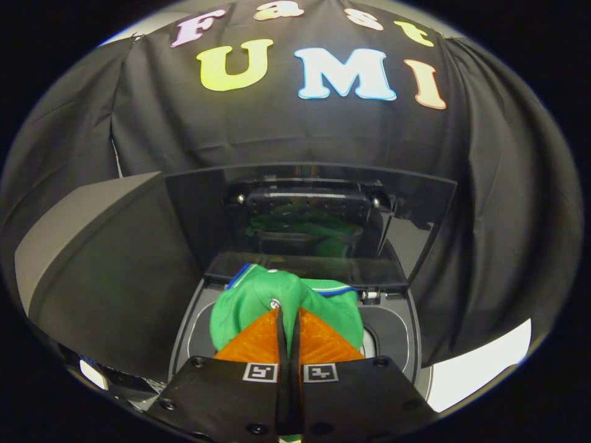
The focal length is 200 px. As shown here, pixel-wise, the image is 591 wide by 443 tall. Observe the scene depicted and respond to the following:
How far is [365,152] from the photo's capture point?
687 mm

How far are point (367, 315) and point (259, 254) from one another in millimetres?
202

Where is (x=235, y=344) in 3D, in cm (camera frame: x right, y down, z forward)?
(-3.1, 7.3, 8.3)

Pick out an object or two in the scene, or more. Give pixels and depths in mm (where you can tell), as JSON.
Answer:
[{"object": "washing machine", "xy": [392, 332], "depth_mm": 233}, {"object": "dark lid", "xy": [312, 215], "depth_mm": 222}, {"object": "black cloth wall", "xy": [509, 203]}, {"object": "green garment", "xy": [263, 292]}]

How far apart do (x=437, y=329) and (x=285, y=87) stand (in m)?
1.358

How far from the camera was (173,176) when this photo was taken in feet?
0.691

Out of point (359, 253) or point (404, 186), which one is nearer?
point (404, 186)

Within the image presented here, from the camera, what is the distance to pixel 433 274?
85.8 cm

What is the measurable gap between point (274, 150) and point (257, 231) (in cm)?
57.6

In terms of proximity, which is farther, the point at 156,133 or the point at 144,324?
the point at 156,133

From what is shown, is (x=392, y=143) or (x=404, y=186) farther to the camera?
(x=392, y=143)

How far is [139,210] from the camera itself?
0.703ft

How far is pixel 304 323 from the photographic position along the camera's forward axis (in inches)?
4.30

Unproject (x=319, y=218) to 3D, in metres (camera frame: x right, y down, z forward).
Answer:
(0.026, -0.004, 0.224)

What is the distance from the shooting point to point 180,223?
0.856 feet

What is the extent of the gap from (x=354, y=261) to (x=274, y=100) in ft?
2.293

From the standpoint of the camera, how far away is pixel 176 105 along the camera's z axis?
1.985ft

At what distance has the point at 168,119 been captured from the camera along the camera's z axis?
63.4cm
